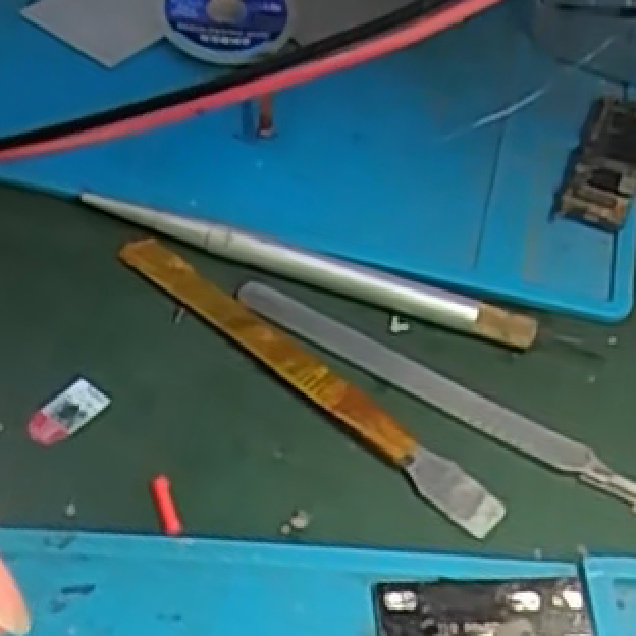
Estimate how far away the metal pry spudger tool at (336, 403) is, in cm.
28.8
